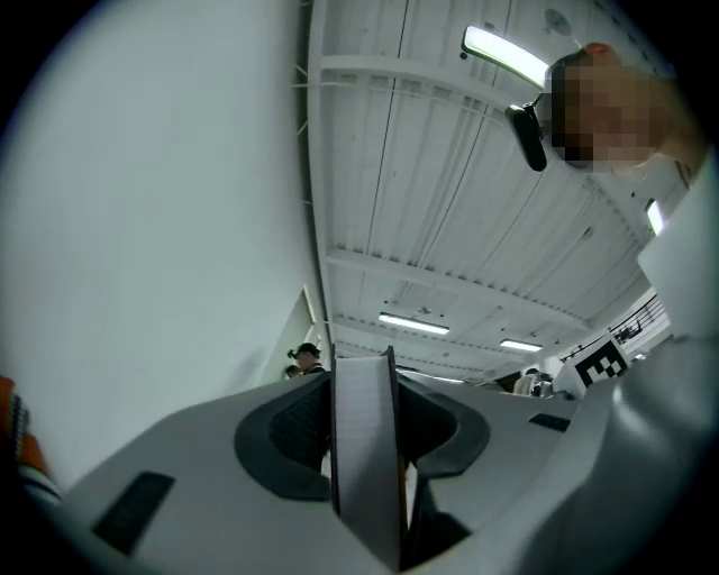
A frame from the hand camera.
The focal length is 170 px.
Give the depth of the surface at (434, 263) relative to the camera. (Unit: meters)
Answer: 2.003 meters
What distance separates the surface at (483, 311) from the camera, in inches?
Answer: 95.7 inches
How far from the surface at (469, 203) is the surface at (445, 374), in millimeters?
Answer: 5637 millimeters
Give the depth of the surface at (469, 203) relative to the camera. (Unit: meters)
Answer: 1.346 meters
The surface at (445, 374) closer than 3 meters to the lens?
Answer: no
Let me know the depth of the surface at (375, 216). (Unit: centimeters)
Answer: 173.8 centimeters
